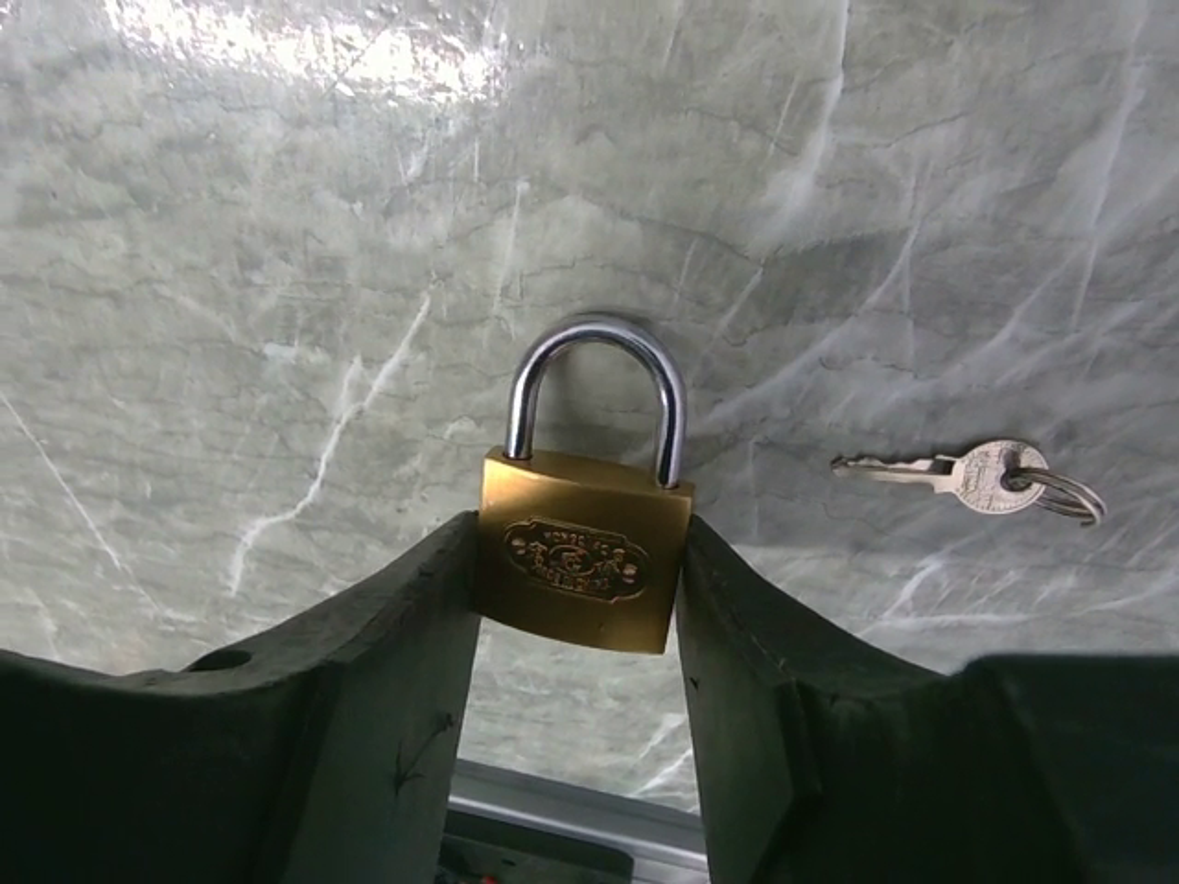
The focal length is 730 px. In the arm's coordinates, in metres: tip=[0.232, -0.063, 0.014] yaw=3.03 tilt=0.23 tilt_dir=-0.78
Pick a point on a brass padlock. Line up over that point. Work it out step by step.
Brass padlock: pixel (588, 573)
Where the gripper would land: (577, 527)
Error right in the image ~ 0.006 m
Error up in the image ~ 0.008 m (measured parallel to the ground, though from here the point appears below the landing spot)
Image right, in the arm's axes = (cos(yaw), sin(yaw)) = (cos(3.03), sin(3.03)) = (-0.994, 0.111)
Image up, in the arm's axes = (-sin(yaw), cos(yaw)) = (-0.111, -0.994)
Move = error right * image right + error up * image up = 0.006 * (-0.994, 0.111) + 0.008 * (-0.111, -0.994) = (-0.007, -0.007) m
Target = tip + move = (0.232, -0.063) + (-0.007, -0.007) = (0.225, -0.070) m
Length of the move = sqrt((-0.007)**2 + (-0.007)**2) = 0.010 m
Lined up before the move (within 0.02 m)? 0.010 < 0.02, so yes
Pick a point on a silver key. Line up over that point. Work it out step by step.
Silver key: pixel (968, 476)
Where the gripper would land: (577, 527)
Error right in the image ~ 0.070 m
Error up in the image ~ 0.022 m
Image right, in the arm's axes = (cos(yaw), sin(yaw)) = (cos(3.03), sin(3.03)) = (-0.994, 0.111)
Image up, in the arm's axes = (-sin(yaw), cos(yaw)) = (-0.111, -0.994)
Move = error right * image right + error up * image up = 0.070 * (-0.994, 0.111) + 0.022 * (-0.111, -0.994) = (-0.072, -0.014) m
Target = tip + move = (0.232, -0.063) + (-0.072, -0.014) = (0.160, -0.077) m
Length of the move = sqrt((-0.072)**2 + (-0.014)**2) = 0.073 m
Lined up before the move (within 0.02 m)? 0.073 >= 0.02, so no
